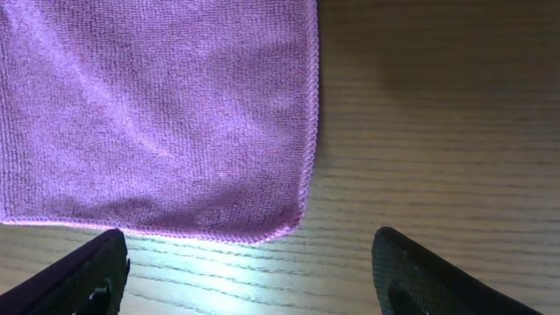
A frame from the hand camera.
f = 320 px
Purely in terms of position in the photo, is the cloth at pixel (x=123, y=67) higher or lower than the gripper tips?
higher

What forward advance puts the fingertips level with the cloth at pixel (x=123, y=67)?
roughly 79 mm

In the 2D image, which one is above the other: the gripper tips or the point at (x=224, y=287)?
the gripper tips

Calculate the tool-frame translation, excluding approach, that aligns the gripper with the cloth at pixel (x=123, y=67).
left by 58 mm, up by 37 mm

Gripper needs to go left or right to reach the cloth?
left

